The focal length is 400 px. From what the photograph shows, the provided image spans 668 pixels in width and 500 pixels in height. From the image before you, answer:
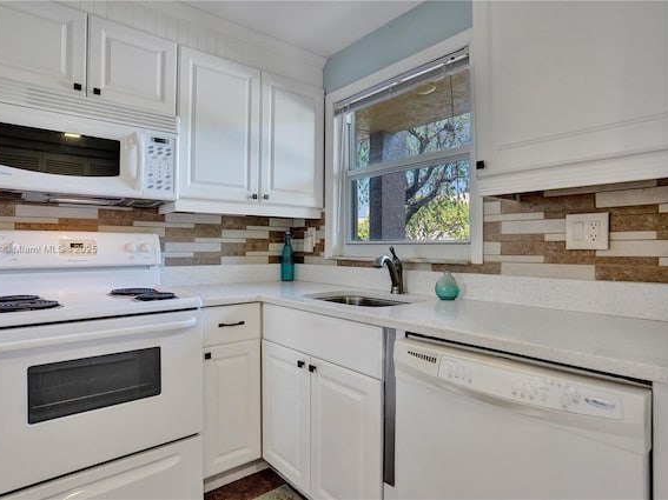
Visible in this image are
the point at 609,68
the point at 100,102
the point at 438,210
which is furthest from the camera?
the point at 438,210

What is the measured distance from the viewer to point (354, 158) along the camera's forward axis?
2383 millimetres

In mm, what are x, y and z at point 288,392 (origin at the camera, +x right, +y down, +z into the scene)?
(-201, 621, 1719)

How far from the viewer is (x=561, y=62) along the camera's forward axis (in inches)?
46.7

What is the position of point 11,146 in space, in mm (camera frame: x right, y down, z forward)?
(-1219, -391, 1460)

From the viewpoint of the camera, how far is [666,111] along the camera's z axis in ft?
3.29

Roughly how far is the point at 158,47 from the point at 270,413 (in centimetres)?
177

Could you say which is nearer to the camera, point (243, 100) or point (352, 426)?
point (352, 426)

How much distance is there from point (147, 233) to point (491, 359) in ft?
5.76

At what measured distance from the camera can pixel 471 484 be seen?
106 centimetres

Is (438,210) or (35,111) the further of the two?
(438,210)

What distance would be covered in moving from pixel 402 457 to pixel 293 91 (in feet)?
6.36

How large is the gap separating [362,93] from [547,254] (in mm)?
1314

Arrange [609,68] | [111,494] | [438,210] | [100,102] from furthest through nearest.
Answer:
1. [438,210]
2. [100,102]
3. [111,494]
4. [609,68]

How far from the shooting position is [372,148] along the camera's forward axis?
7.51ft

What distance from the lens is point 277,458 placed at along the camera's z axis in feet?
5.87

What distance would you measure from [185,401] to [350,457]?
686mm

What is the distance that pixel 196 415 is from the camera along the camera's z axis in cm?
161

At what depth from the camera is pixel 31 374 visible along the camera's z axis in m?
1.27

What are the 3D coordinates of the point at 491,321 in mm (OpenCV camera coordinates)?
(479, 219, 1219)

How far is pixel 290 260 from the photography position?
2555 mm

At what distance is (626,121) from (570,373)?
0.68 metres

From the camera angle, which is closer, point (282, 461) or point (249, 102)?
point (282, 461)
